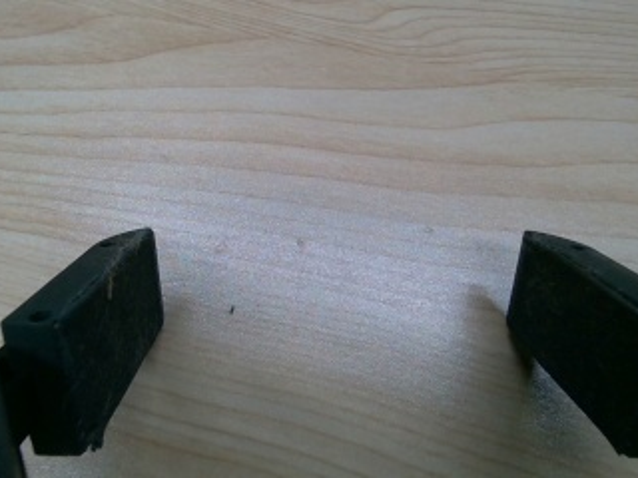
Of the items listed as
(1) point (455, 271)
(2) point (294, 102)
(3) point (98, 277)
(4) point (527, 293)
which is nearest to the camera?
(3) point (98, 277)

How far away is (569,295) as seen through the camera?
0.077 meters

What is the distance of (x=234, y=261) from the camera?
10.6 cm

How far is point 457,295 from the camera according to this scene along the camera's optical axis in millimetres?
105

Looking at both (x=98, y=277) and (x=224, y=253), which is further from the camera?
(x=224, y=253)

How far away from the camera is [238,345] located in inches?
3.81

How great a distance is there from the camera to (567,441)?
0.092 metres

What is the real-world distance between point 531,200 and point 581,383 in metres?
0.058

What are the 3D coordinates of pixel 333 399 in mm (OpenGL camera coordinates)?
(3, -34, -93)

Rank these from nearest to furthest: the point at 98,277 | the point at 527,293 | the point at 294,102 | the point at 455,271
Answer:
1. the point at 98,277
2. the point at 527,293
3. the point at 455,271
4. the point at 294,102

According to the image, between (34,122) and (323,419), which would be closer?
(323,419)

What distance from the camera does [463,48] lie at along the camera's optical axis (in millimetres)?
146

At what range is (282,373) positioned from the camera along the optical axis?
9.4cm

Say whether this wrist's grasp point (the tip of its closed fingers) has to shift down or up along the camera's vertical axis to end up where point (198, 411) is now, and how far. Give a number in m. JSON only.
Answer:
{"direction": "down", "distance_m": 0.030}

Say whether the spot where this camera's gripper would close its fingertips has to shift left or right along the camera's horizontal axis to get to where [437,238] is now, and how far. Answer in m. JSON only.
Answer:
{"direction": "right", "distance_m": 0.026}

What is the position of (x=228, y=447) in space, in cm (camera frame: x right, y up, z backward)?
(-1.8, -4.2, -8.7)

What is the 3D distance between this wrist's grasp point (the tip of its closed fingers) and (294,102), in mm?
53

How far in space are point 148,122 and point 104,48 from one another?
3.8cm

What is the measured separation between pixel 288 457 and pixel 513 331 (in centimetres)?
5.7

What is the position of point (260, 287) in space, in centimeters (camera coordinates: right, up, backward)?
(-1.4, -1.2, -10.3)

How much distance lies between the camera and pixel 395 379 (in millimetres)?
95

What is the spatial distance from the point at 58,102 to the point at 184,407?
0.325ft

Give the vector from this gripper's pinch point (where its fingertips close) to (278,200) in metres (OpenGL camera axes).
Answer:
(-0.015, 0.017, -0.002)

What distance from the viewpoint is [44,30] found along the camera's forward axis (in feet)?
0.465

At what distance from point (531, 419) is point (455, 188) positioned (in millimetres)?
59

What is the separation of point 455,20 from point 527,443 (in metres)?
0.134

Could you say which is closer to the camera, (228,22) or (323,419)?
(323,419)
